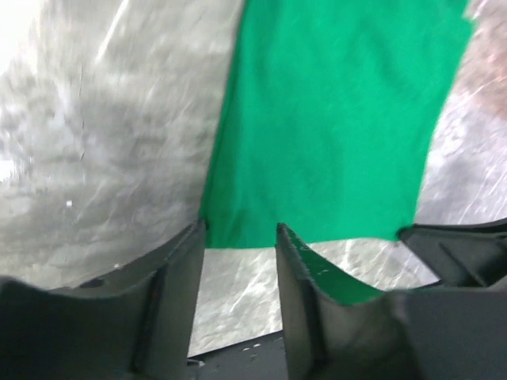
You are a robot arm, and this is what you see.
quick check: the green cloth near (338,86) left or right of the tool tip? Right.
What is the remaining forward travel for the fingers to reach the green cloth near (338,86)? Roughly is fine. Roughly 120 millimetres.
